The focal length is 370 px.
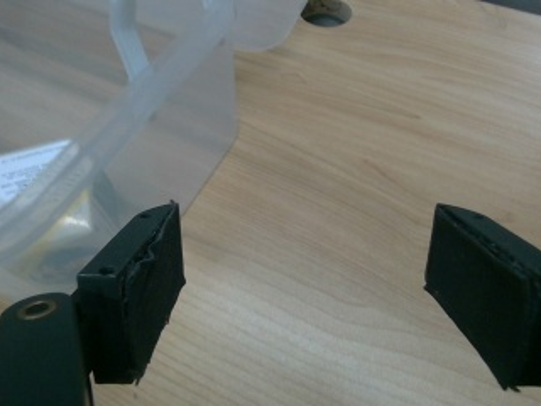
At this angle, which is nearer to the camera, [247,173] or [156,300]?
[156,300]

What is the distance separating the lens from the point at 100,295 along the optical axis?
6.6 cm

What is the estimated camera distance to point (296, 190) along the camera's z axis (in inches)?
9.33

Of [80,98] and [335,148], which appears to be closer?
[335,148]

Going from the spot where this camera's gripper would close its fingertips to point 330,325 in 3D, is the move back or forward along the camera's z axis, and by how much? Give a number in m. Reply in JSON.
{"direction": "forward", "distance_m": 0.081}

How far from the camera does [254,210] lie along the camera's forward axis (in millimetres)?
229

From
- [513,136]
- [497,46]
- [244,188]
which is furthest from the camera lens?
[497,46]

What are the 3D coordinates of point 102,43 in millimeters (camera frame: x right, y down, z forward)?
(-144, -137, 313)

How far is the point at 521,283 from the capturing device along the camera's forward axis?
6.8cm

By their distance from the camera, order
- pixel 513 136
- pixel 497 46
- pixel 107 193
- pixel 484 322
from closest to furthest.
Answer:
1. pixel 484 322
2. pixel 107 193
3. pixel 513 136
4. pixel 497 46

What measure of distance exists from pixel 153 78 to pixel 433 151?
194 mm

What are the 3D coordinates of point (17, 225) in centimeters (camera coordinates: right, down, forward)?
(-7.7, 0.7, 11.2)

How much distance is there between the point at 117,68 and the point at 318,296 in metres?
0.24

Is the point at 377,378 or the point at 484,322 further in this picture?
the point at 377,378

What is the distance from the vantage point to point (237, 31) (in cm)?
31.8

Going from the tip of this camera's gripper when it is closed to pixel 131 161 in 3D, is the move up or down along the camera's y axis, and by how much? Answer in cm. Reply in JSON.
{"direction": "up", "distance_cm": 2.6}

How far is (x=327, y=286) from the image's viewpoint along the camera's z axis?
204mm

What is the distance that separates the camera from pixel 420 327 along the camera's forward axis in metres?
0.19

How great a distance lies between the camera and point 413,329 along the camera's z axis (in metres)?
0.19

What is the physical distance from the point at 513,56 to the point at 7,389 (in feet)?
1.26

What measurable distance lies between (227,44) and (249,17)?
0.15 meters

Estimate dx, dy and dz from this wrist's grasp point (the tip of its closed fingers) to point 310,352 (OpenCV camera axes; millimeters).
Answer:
(10, 70, 74)

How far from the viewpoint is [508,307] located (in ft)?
0.23

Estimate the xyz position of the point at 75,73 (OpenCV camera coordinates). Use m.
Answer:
(-0.156, -0.103, 0.293)

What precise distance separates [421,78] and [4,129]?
0.32m

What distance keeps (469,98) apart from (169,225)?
10.84 inches

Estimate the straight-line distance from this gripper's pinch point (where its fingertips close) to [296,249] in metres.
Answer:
0.10
